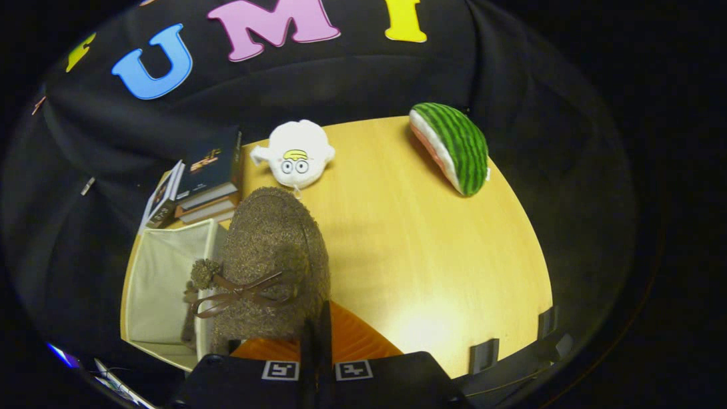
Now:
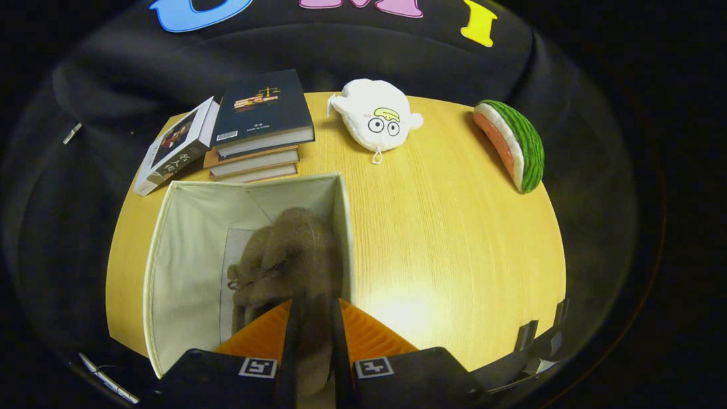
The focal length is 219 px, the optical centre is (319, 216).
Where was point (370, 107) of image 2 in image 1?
[282, 152]
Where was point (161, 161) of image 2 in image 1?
[152, 212]
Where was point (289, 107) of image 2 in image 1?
[220, 167]
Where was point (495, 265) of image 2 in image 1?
[420, 280]
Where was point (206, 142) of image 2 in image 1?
[172, 200]
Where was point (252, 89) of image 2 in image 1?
[204, 152]
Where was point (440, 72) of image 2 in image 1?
[380, 89]
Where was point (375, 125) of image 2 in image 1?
[286, 167]
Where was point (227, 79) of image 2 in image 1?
[200, 137]
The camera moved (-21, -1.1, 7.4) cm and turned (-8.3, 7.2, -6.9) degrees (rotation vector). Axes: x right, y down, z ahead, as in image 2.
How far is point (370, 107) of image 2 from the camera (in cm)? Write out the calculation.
Same point in image 1: (282, 152)
Lens distortion: too large to triangulate
Estimated depth ≈ 34.9 cm
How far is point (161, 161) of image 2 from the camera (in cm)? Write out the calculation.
Same point in image 1: (152, 212)
Lens distortion: too large to triangulate
Estimated depth ≈ 36.8 cm
